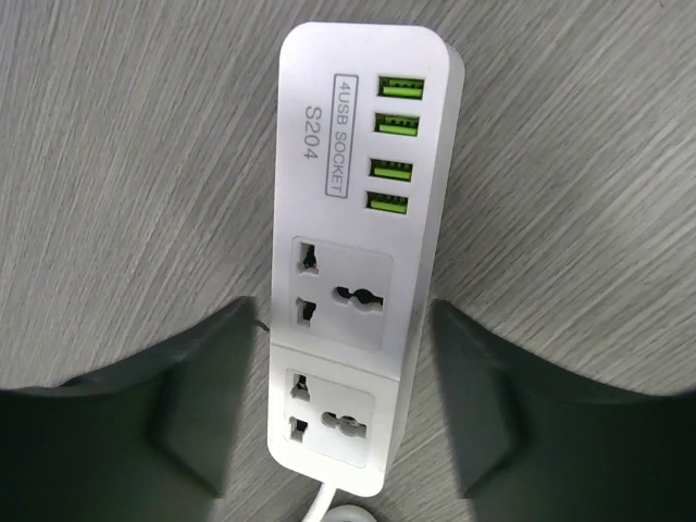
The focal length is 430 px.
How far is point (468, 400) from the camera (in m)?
0.10
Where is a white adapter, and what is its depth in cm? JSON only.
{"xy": [371, 92], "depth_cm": 11.2}
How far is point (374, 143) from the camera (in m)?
0.12
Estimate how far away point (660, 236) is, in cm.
12.7
